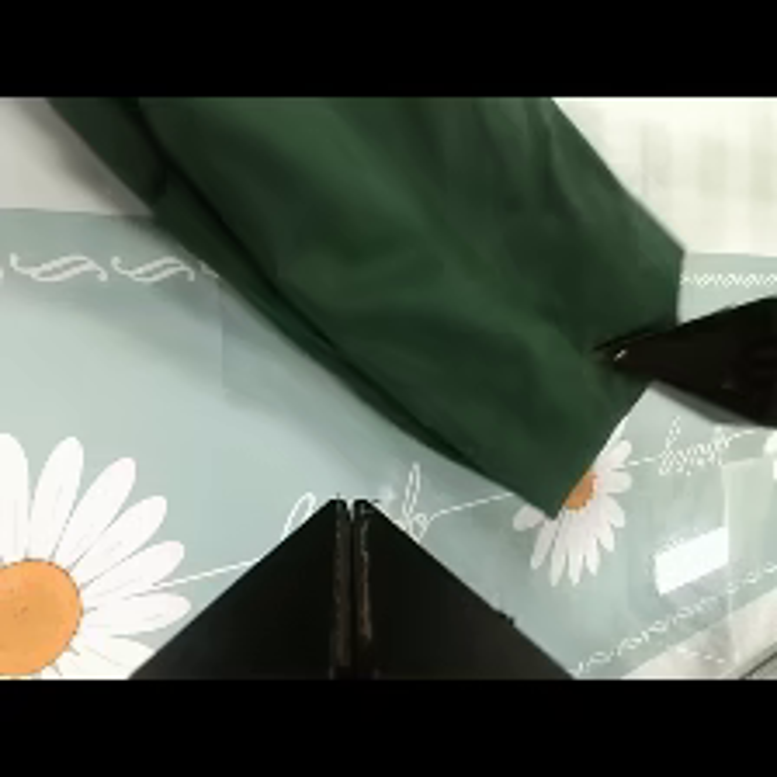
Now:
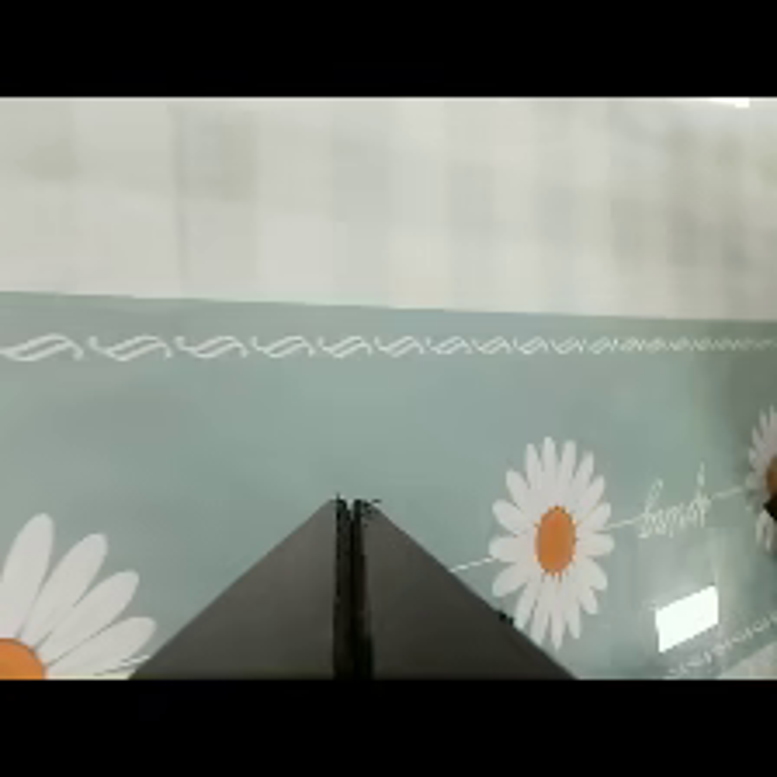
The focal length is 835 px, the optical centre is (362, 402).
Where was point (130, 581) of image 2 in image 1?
[158, 506]
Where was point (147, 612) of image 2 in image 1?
[176, 537]
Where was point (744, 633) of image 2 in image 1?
[754, 574]
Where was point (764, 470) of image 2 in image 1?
out of view
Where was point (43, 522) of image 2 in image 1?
[73, 445]
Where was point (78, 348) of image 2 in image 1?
[101, 270]
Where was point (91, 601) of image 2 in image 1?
[122, 525]
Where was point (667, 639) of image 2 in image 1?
[681, 576]
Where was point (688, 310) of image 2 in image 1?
[714, 247]
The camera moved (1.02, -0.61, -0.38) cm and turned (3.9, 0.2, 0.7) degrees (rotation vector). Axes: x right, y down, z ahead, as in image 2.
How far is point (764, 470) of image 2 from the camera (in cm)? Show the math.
In image 1: out of view, so can't triangulate
Depth: about 64.4 cm
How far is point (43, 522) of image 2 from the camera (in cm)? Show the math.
In image 1: (73, 445)
Lens distortion: small
With the camera's turn undone = (73, 445) rotated by (-3.9, -0.2, -0.7) degrees = (69, 506)
Parallax in x = 69 - 43 = 26 px
Pixels from centre = 69 - 362 = -293 px
Depth = (focal length * move right - pixels from centre * move ahead) / parallax = (835 * 1.02 - (-293) * (-0.38)) / 26 = (851.7 - 111.34) / 26 = 740.36 / 26 = 28.5 cm
